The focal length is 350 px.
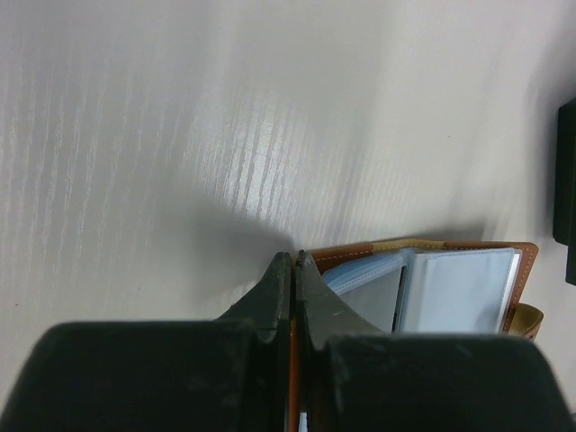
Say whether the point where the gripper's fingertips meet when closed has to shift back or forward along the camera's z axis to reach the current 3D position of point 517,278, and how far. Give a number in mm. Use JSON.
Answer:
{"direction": "forward", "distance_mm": 52}

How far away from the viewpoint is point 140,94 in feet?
0.355

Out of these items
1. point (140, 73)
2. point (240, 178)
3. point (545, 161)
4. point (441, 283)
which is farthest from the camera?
point (545, 161)

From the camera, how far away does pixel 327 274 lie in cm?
15.4

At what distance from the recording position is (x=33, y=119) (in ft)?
0.321

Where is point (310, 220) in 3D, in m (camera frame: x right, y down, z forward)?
(0.007, 0.002, 0.151)

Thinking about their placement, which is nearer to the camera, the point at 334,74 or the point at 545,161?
the point at 334,74

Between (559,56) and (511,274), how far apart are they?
0.124 meters

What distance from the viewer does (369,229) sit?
16.8 centimetres

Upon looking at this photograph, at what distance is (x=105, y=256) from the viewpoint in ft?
0.385

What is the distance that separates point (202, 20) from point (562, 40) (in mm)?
196

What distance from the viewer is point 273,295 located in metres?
0.096

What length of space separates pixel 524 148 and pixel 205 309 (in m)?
0.197

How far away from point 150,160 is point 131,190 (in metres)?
0.012

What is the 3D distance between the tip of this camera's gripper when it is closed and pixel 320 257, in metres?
0.013

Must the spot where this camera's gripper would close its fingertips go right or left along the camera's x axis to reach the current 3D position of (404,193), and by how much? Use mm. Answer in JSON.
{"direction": "right", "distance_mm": 54}

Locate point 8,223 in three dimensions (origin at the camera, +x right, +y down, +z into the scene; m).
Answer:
(-0.084, 0.002, 0.102)

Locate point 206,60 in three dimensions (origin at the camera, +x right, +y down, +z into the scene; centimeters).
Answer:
(-2.8, -5.1, 11.4)

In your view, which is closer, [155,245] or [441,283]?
[155,245]

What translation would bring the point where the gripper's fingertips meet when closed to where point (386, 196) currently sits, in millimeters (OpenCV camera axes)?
(43, -29, 17)

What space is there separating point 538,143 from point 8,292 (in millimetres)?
265

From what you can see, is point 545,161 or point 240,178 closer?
point 240,178

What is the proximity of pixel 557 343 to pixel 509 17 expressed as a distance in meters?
0.286

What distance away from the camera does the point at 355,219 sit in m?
0.162

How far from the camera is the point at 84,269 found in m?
0.115

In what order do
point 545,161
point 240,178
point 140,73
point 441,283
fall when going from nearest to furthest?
1. point 140,73
2. point 240,178
3. point 441,283
4. point 545,161

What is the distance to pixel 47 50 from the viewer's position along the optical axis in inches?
3.73
